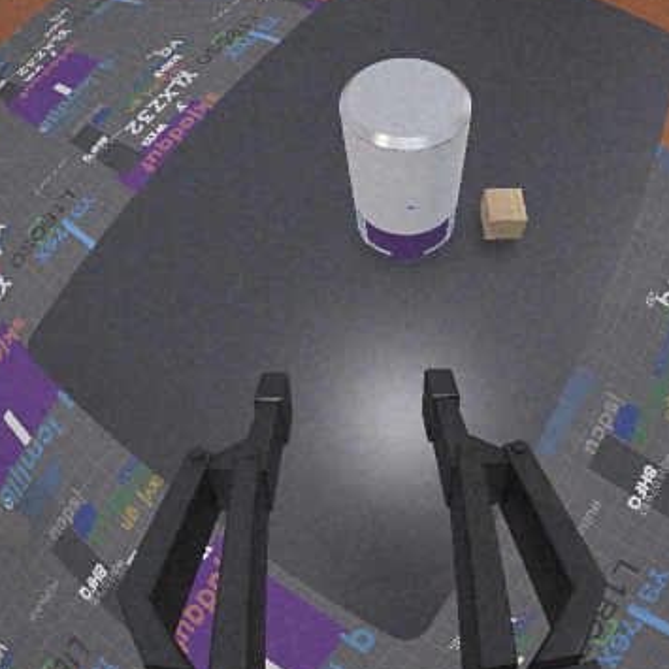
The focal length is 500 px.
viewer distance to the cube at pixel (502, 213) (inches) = 12
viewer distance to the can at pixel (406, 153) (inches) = 9
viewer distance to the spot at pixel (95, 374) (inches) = 13
